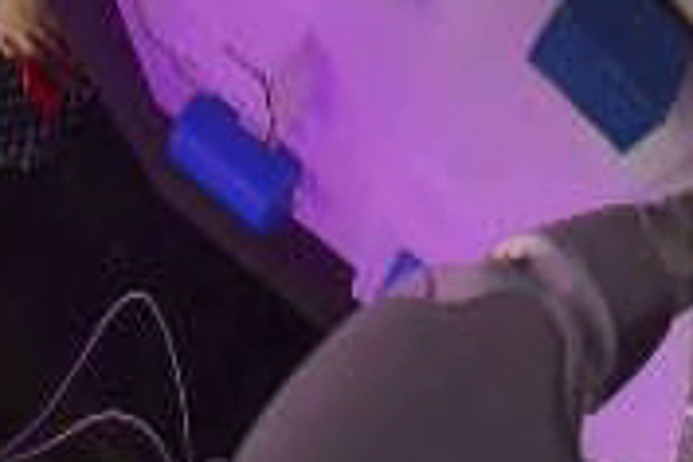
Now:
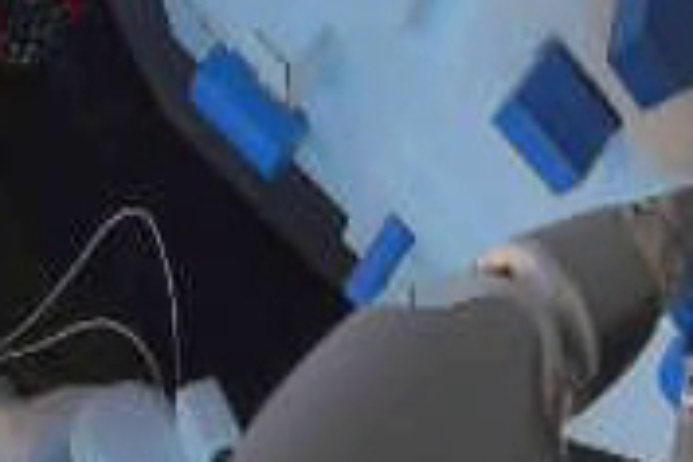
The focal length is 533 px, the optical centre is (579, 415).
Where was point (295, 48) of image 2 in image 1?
[272, 58]
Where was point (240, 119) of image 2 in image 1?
[224, 168]
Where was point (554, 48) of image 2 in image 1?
out of view
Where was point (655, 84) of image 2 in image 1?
out of view
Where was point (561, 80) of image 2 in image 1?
out of view
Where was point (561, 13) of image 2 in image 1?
out of view
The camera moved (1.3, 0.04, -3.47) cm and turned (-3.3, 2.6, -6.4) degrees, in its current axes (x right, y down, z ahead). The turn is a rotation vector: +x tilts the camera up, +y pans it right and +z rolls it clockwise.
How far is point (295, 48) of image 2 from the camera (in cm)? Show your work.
In image 1: (272, 58)
Lens distortion: too large to triangulate
Depth ≈ 16.1 cm
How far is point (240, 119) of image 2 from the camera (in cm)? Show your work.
In image 1: (224, 168)
Lens distortion: too large to triangulate
Depth ≈ 22.2 cm
